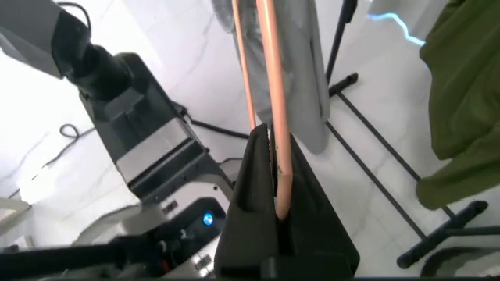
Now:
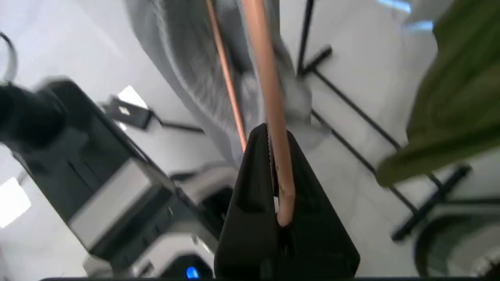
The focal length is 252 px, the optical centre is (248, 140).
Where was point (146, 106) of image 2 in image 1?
[181, 105]
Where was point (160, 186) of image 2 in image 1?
[193, 140]
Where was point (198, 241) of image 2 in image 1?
[219, 191]
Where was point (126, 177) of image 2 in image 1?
[168, 131]
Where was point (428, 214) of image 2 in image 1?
[439, 244]
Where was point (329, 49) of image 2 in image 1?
[355, 76]
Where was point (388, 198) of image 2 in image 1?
[399, 223]
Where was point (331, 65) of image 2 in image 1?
[356, 90]
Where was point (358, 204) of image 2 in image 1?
[367, 224]
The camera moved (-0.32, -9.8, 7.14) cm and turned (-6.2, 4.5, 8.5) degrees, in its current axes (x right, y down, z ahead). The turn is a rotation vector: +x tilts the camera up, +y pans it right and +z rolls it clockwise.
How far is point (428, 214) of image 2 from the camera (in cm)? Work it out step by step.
Match in image 1: (439, 244)
Lens distortion: small
Corrected for the turn = (439, 244) rotated by (6.2, -4.5, -8.5) degrees = (414, 184)
Parallax in y = 184 − 214 = -30 px
Pixels from centre = 184 − 140 = 44 px
Depth = (focal length × move down − pixels from centre × move ahead) / parallax = (252 × (-9.8) − 44 × 7.14) / (-30) = (-2469.6 − 314.16) / (-30) = -2783.76 / (-30) = 92.8 cm
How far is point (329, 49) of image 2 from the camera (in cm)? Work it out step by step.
Match in image 1: (355, 76)
Lens distortion: small
Corrected for the turn = (355, 76) rotated by (6.2, -4.5, -8.5) degrees = (323, 34)
Parallax in y = 34 − 49 = -15 px
Pixels from centre = 34 − 140 = -106 px
Depth = (focal length × move down − pixels from centre × move ahead) / parallax = (252 × (-9.8) − (-106) × 7.14) / (-15) = (-2469.6 − (-756.84)) / (-15) = -1712.76 / (-15) = 114.2 cm
